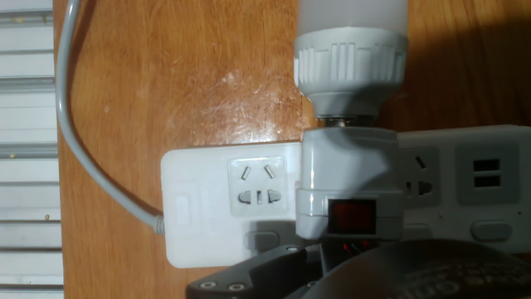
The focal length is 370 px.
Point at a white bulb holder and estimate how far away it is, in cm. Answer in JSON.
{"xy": [348, 191], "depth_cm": 15.0}
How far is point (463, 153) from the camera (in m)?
0.207
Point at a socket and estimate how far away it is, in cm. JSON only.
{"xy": [259, 184], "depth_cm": 21.8}
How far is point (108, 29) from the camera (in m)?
0.251
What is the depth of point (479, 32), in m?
0.234
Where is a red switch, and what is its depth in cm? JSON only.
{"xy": [348, 217], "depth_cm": 14.9}
